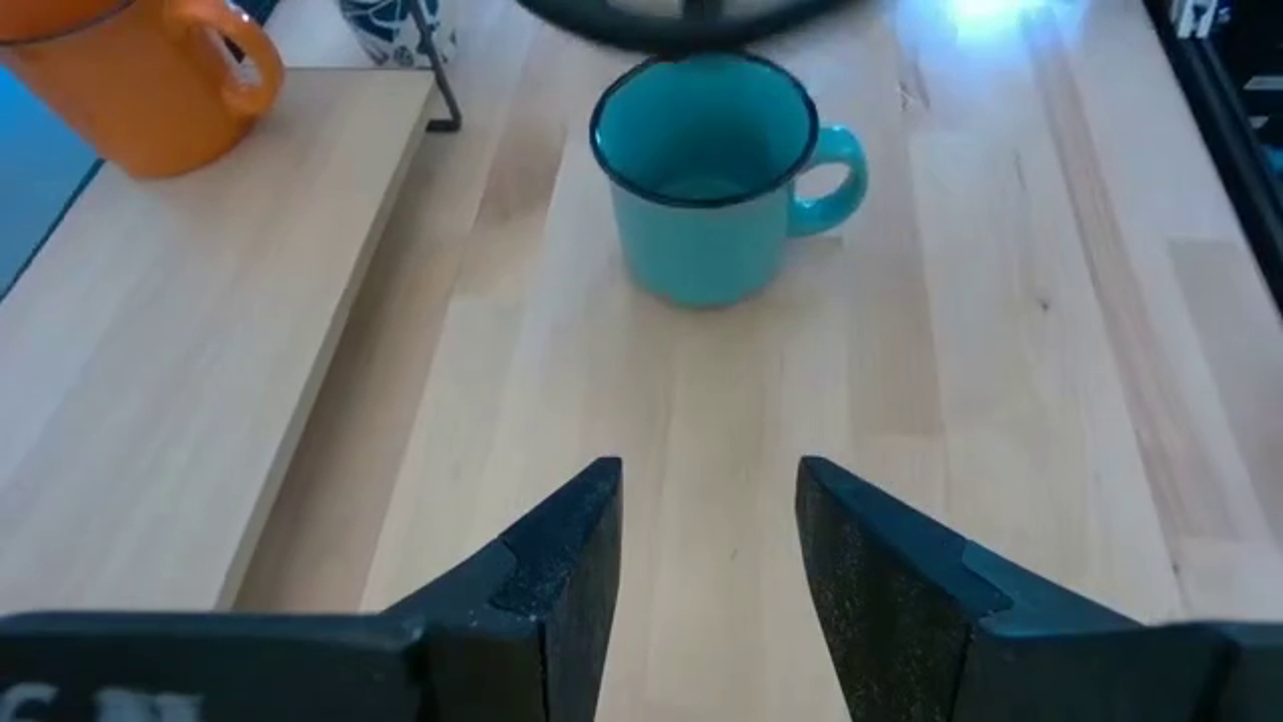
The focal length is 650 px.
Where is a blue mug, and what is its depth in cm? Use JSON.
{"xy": [710, 137], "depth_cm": 38.2}
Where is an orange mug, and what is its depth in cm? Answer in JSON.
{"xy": [131, 73], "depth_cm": 34.8}
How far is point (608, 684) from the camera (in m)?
0.282
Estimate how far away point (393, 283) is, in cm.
40.1
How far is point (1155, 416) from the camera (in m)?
0.325
